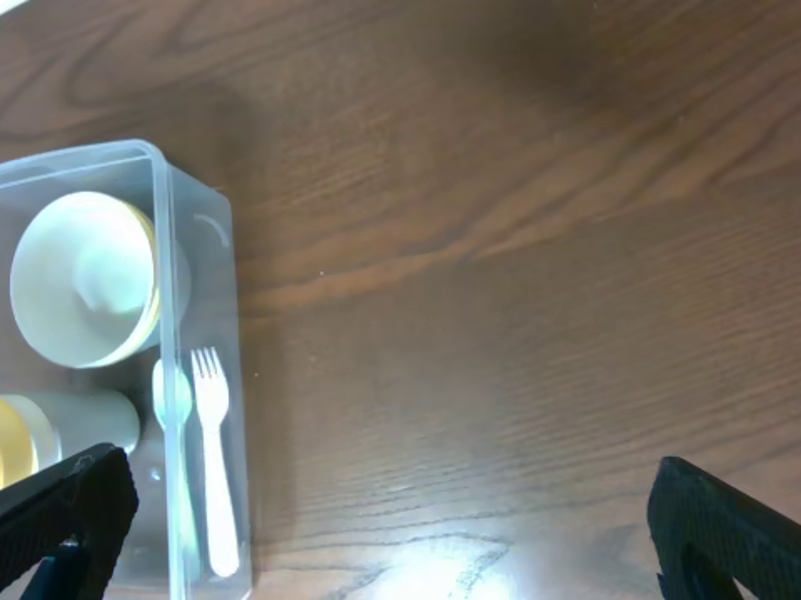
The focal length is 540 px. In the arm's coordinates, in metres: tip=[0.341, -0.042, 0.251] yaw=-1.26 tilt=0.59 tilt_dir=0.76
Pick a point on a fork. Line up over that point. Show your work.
Fork: pixel (212, 389)
Where the gripper would land: (500, 391)
Error right in the picture ≈ -0.182 m
Error up in the picture ≈ 0.000 m
Picture right, in the arm's axes = (cos(yaw), sin(yaw)) = (cos(-1.26), sin(-1.26)) = (0.306, -0.952)
Picture up, in the arm's axes = (-sin(yaw), cos(yaw)) = (0.952, 0.306)
Move = error right * picture right + error up * picture up = -0.182 * (0.306, -0.952) + 0.000 * (0.952, 0.306) = (-0.056, 0.173) m
Goal = tip + move = (0.341, -0.042) + (-0.056, 0.173) = (0.285, 0.131) m
Distance to move = sqrt((-0.056)^2 + 0.173^2) = 0.182 m
Already lined up (within 0.02 m)? 0.182 >= 0.02, so no
